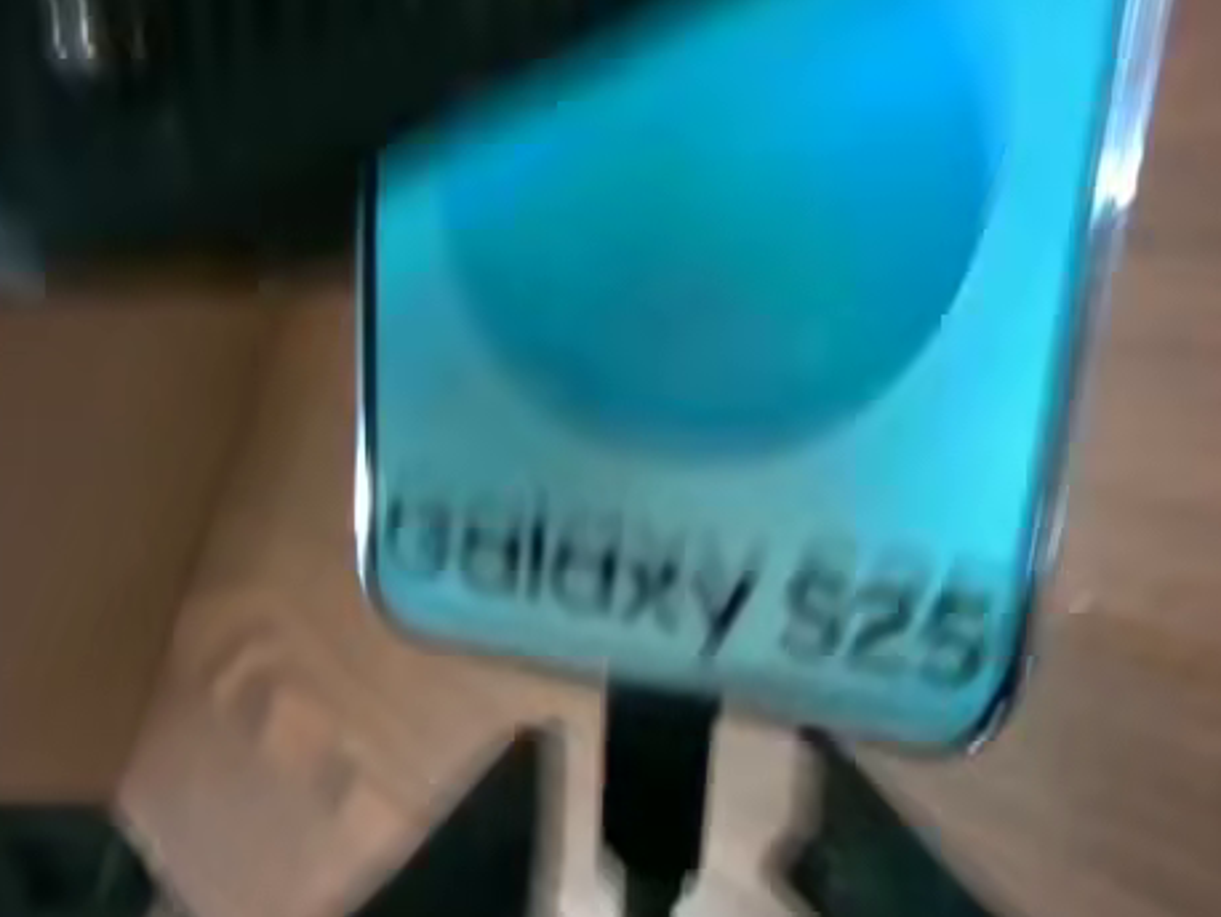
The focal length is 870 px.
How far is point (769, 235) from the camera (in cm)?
7.4
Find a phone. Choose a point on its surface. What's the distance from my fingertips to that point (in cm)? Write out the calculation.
Where the fingertips would meet: pixel (675, 768), depth ≈ 9.5 cm
Phone: pixel (739, 321), depth ≈ 7.6 cm
Ahead = object depth - fingertip depth = 7.6 - 9.5 = -1.9 cm
Right of the fingertips ≈ 0.6 cm
Down from the fingertips ≈ -4.6 cm
Straight-line distance = sqrt(ahead^2 + right^2 + down^2) = sqrt((-1.9)^2 + 0.6^2 + (-4.6)^2) = 5.0 cm
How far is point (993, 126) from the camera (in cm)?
6.8
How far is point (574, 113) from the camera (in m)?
0.076
